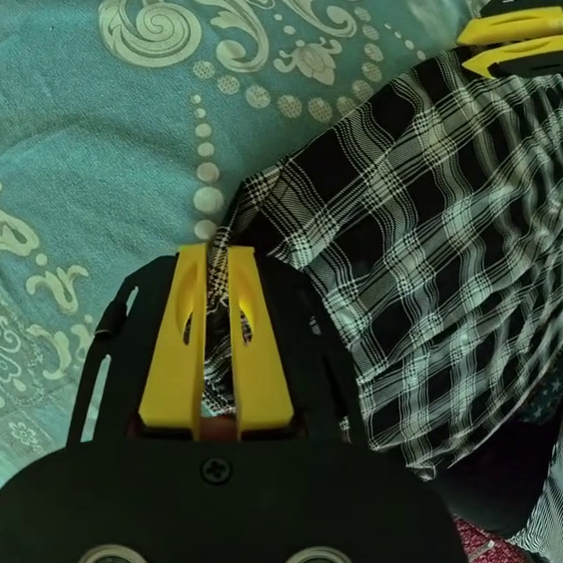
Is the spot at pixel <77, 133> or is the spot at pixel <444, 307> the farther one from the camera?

the spot at pixel <444, 307>

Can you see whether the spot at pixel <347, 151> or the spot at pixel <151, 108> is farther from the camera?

the spot at pixel <347, 151>

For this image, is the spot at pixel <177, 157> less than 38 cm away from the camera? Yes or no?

yes

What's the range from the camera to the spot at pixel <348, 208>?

18.7 cm

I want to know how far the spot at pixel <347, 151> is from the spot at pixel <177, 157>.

11.4 cm

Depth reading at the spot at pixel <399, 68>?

18.3 cm

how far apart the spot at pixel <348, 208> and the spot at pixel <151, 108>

14.8 cm

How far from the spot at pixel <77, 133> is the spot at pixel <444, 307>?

32.9 cm

